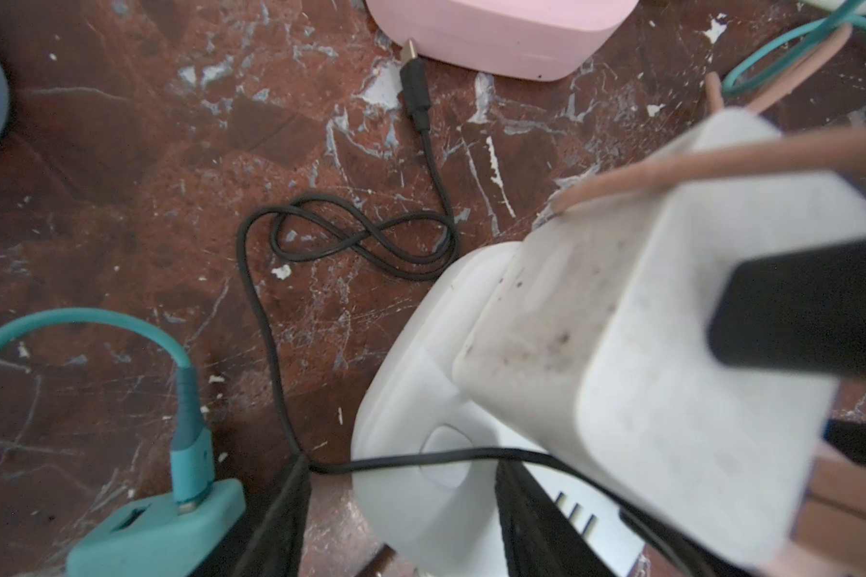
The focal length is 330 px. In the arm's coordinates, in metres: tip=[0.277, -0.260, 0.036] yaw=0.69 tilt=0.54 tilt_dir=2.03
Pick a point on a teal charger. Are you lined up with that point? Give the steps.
Teal charger: at (155, 539)
Where the gripper would land: (399, 475)
Gap right in the picture ≈ -0.067 m
Gap up in the picture ≈ -0.014 m
Picture right, in the arm's axes = (cos(yaw), sin(yaw)) = (cos(0.69), sin(0.69)) = (0.771, 0.637)
Picture up, in the arm's axes = (-sin(yaw), cos(yaw)) = (-0.637, 0.771)
Move = gap right × picture right + gap up × picture up = -0.067 × (0.771, 0.637) + (-0.014) × (-0.637, 0.771) = (-0.043, -0.053) m
Goal = tip + move = (0.277, -0.260) + (-0.043, -0.053) = (0.234, -0.313) m
Distance to move = √((-0.043)² + (-0.053)²) = 0.068 m
Lined up (within 0.02 m)? 0.068 ≥ 0.02, so no
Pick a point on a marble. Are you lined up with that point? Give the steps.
Marble: at (190, 109)
Where the gripper would land: (399, 475)
Gap right in the picture ≈ -0.071 m
Gap up in the picture ≈ 0.112 m
Picture right, in the arm's axes = (cos(yaw), sin(yaw)) = (cos(0.69), sin(0.69)) = (0.771, 0.637)
Picture up, in the arm's axes = (-sin(yaw), cos(yaw)) = (-0.637, 0.771)
Move = gap right × picture right + gap up × picture up = -0.071 × (0.771, 0.637) + 0.112 × (-0.637, 0.771) = (-0.126, 0.041) m
Goal = tip + move = (0.277, -0.260) + (-0.126, 0.041) = (0.151, -0.219) m
Distance to move = √((-0.126)² + 0.041²) = 0.133 m
Lined up (within 0.02 m)? 0.133 ≥ 0.02, so no
